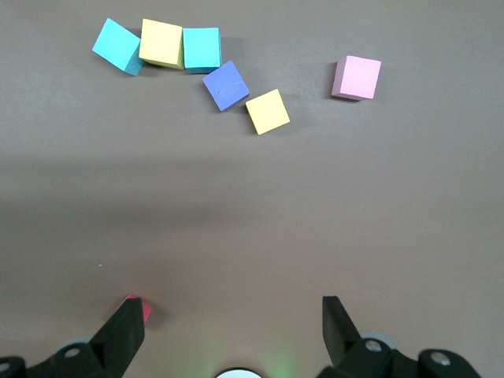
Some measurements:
In the photo, does the light blue block seen at (201, 41) lie right or left of the cube seen at (116, 45)?
right
Given a maximum jaw aperture of 0.1 m, is the light blue block seen at (201, 41) too wide to be grasped between the jaws?
no
left or right: which way does the pale yellow block seen at (266, 108) go to reach the cube seen at (116, 45)?
left
Is the measured width of the pale yellow block seen at (266, 108) above 0.1 m?
no
Picture-wise, is the cube seen at (116, 45) up or down from the pale yellow block seen at (266, 108)?
up
in the photo, does the light blue block seen at (201, 41) have to go down or up to get to the pale yellow block seen at (266, 108)?
down
